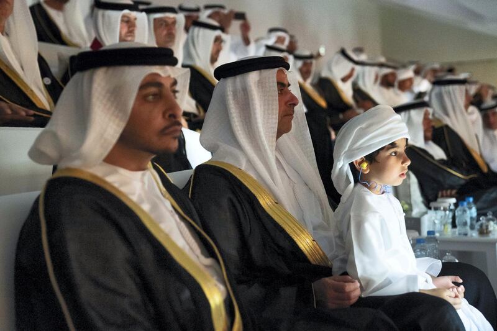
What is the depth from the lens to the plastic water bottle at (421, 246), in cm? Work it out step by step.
Opposite edges: (420, 237), (420, 257)
True size across the view: about 10.3 cm
Size in the image = 257 - 237 = 20 px
Focal length: about 630 px
Distance from the camera = focal length * true size / size in the image = 630 * 10.3 / 20 = 324.4 cm
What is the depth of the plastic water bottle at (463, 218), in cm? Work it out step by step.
Opposite edges: (462, 200), (462, 235)
True size across the view: about 22.4 cm
Size in the image = 235 - 200 = 35 px
Distance from the camera = focal length * true size / size in the image = 630 * 22.4 / 35 = 403.2 cm
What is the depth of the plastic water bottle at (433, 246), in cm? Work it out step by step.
Opposite edges: (430, 230), (433, 258)
True size across the view: about 14.9 cm
Size in the image = sqrt((433 - 430)^2 + (258 - 230)^2) = 28 px
Distance from the camera = focal length * true size / size in the image = 630 * 14.9 / 28 = 335.2 cm
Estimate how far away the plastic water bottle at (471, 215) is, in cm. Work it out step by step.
Opposite edges: (469, 196), (474, 230)
True size across the view: about 21.8 cm
Size in the image = sqrt((474 - 469)^2 + (230 - 196)^2) = 34 px
Distance from the camera = focal length * true size / size in the image = 630 * 21.8 / 34 = 403.9 cm
